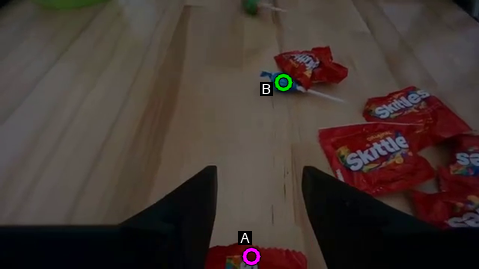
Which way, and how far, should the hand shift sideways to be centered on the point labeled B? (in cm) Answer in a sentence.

I'd say 3 cm to the right.

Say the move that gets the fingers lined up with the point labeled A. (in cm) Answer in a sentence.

The move is 0 cm to the left and 6 cm down.

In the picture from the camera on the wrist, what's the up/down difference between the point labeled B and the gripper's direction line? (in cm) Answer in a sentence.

Shift 2 cm up to line up.

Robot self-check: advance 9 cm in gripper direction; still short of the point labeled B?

Yes

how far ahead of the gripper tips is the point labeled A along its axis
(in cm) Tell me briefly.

Roughly 2 cm ahead of the tips.

